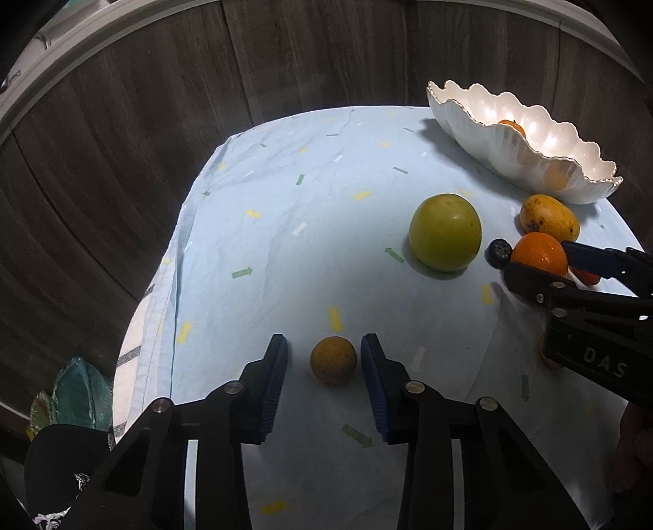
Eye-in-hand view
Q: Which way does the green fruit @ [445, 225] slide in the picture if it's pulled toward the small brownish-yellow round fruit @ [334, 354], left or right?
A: left
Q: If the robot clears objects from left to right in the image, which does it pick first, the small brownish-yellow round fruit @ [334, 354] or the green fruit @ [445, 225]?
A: the small brownish-yellow round fruit
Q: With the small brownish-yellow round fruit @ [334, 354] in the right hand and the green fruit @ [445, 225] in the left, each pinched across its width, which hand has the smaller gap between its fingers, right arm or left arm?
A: right arm
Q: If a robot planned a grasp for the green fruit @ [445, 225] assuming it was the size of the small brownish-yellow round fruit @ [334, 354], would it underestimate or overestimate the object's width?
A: underestimate
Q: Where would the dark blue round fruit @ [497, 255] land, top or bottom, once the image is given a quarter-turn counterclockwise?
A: top
